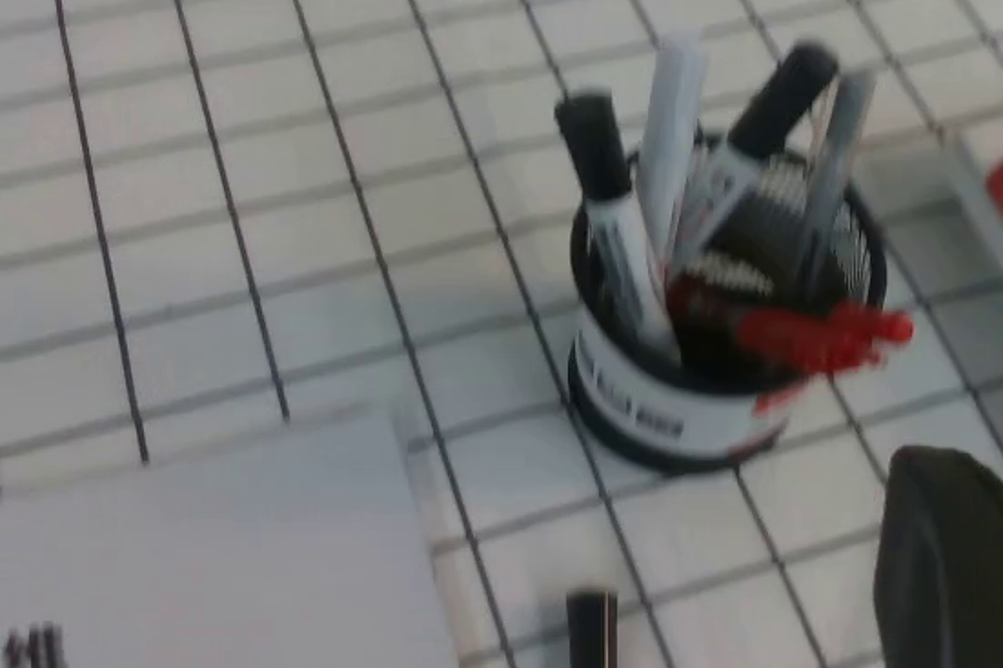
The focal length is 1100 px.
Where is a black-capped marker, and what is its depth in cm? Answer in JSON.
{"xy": [592, 608], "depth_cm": 34.4}
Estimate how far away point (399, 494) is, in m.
0.371
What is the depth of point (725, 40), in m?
0.490
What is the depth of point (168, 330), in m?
0.401
